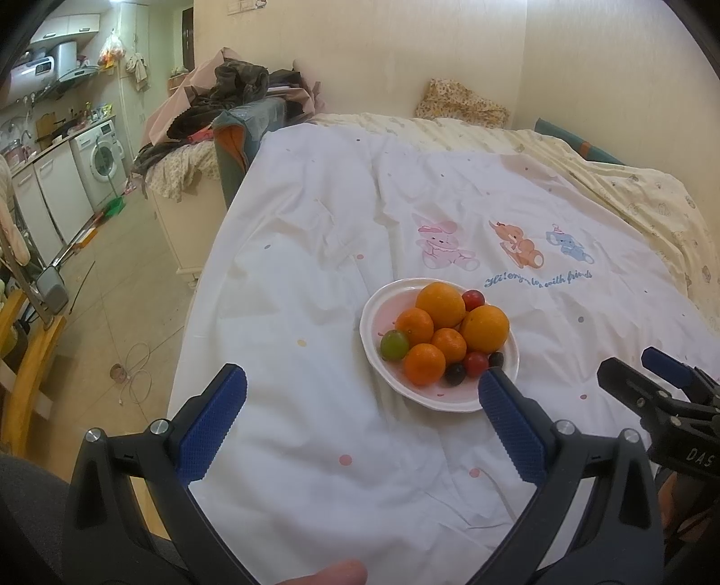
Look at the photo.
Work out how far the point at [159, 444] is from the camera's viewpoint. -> 51 mm
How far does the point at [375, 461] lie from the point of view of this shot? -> 211 mm
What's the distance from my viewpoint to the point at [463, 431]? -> 240 mm
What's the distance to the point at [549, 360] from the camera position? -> 289 mm
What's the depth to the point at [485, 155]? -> 832 mm
